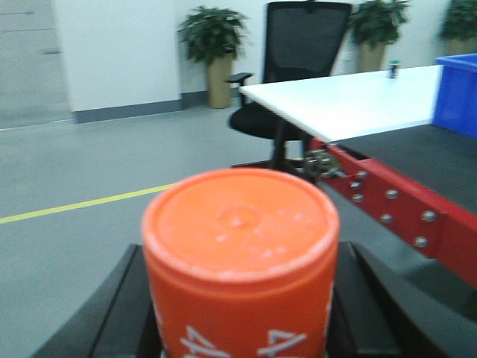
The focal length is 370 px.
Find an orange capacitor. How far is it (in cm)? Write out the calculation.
Pixel: (240, 253)
Edges: (146, 262), (336, 262)
Size in pixels = 336 - 146 = 190 px
Actual size: about 4.2 cm
Depth = focal length * actual size / size in pixels = 370 * 4.2 / 190 = 8.2 cm
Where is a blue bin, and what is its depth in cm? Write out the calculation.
Pixel: (457, 93)
Edges: (454, 56), (454, 131)
Size in pixels = 131 - 56 = 75 px
Actual size: about 18.7 cm
Depth = focal length * actual size / size in pixels = 370 * 18.7 / 75 = 92.3 cm
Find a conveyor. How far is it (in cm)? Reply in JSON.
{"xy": [402, 186], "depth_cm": 71.9}
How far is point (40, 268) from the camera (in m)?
2.097
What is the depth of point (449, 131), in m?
0.958
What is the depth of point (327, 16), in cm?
245.5
